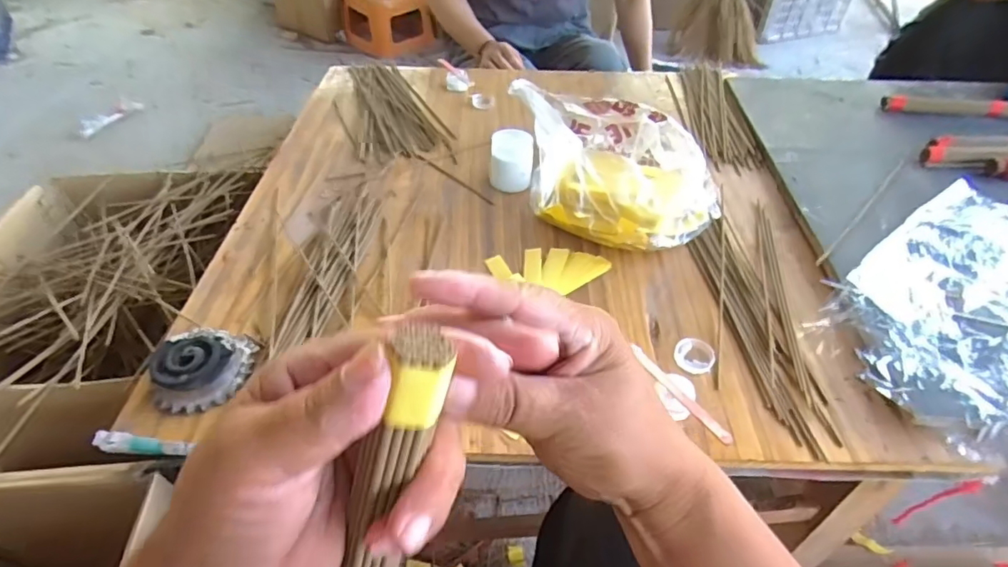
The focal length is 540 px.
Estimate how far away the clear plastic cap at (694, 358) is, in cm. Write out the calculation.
Edges: (673, 356), (715, 356)
True size ≈ 4.2 cm
Apparent size = 715 − 673 = 42 px
Depth = focal length × true size / apparent size = 540 × 4.2 / 42 = 54.0 cm
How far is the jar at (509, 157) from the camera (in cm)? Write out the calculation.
Edges: (511, 128), (511, 193)
True size ≈ 8.6 cm
Apparent size = 193 − 128 = 65 px
Depth = focal length × true size / apparent size = 540 × 8.6 / 65 = 71.4 cm
